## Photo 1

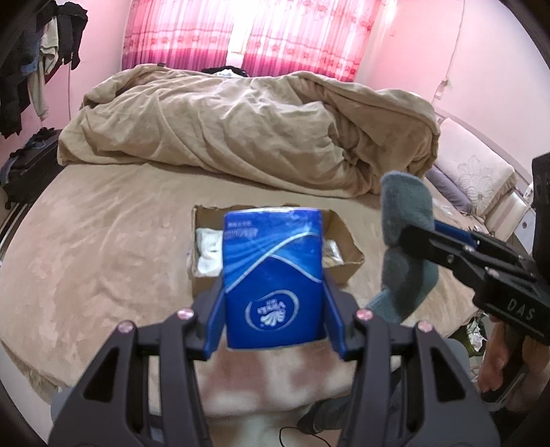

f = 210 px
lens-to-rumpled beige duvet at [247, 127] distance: 17.8 inches.
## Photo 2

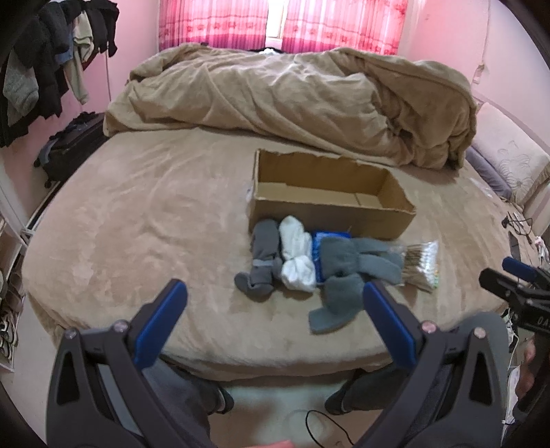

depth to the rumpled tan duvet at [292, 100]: 17.6 inches.
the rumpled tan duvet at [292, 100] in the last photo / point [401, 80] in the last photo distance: 11.8 inches.
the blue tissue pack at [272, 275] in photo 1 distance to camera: 3.9 inches.
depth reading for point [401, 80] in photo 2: 14.6 inches.
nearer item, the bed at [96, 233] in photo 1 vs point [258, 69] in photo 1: The bed at [96, 233] in photo 1.
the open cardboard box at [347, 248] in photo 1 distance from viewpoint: 13.5 inches.
